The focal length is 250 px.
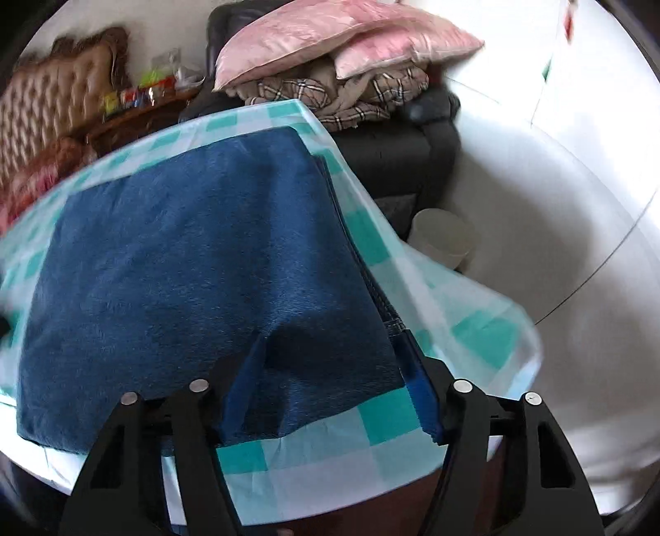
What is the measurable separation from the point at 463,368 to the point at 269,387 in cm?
11.5

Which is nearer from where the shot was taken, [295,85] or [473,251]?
[295,85]

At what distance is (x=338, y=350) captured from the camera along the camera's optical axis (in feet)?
0.332

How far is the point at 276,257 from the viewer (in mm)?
137

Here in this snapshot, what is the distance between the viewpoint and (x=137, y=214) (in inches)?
6.45

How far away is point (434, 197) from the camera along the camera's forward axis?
860 millimetres

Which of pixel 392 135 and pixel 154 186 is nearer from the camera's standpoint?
pixel 154 186

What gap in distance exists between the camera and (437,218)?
0.868 meters

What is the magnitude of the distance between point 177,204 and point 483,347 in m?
0.258

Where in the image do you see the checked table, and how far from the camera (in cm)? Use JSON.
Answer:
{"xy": [371, 429], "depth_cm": 11.7}

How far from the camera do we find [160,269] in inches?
5.33

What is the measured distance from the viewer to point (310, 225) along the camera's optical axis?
146mm

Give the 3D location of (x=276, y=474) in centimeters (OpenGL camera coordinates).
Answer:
(-2.9, -10.6, -10.0)

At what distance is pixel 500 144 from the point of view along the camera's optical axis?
1.924 ft

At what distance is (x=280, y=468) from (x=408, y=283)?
141 mm

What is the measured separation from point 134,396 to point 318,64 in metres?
0.822

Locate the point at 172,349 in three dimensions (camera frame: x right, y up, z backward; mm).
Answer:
(-80, -39, -106)

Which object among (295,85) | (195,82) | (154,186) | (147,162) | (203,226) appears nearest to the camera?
(203,226)
